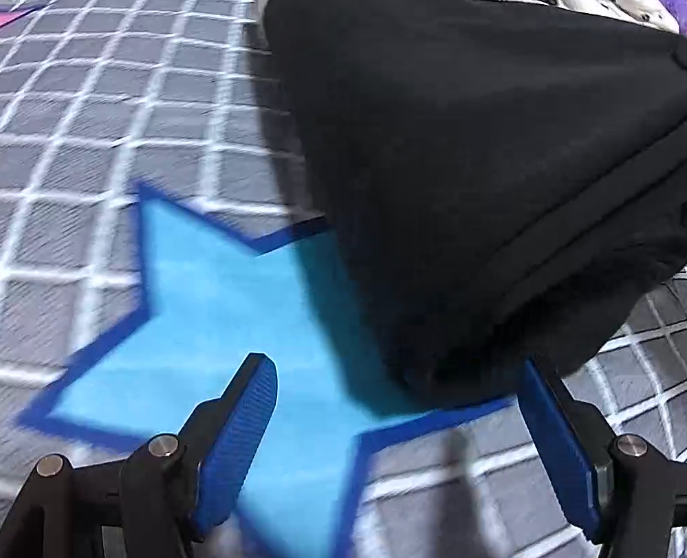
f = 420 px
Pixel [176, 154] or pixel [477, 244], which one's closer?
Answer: Pixel [477, 244].
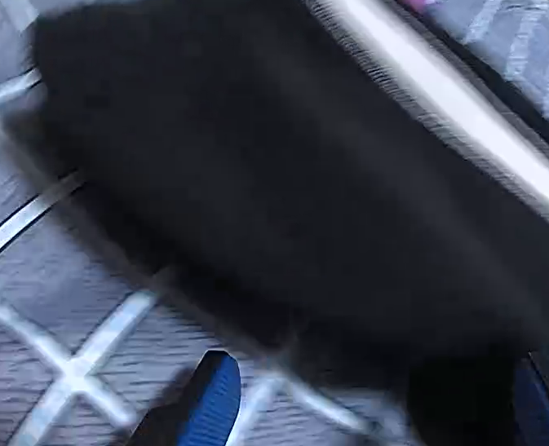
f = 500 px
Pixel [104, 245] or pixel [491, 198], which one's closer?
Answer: Pixel [104, 245].
